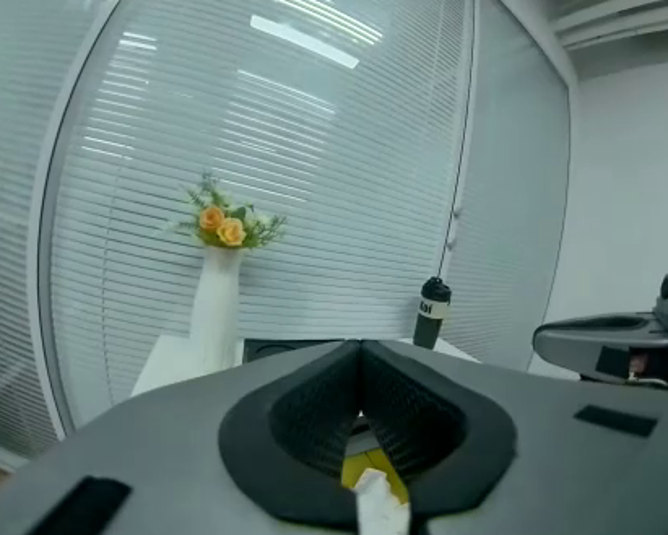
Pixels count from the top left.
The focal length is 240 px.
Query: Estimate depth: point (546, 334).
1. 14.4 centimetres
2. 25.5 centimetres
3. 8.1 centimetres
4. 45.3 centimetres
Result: 1.
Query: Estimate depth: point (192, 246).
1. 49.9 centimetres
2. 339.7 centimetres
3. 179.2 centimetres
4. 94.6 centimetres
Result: 1.
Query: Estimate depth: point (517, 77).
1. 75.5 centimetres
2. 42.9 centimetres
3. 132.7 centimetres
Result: 1.
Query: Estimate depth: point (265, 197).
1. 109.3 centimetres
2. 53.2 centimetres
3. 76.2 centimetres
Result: 2.
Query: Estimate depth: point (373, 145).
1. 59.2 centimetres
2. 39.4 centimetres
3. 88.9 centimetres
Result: 1.
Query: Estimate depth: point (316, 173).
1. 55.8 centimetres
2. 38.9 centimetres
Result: 1.
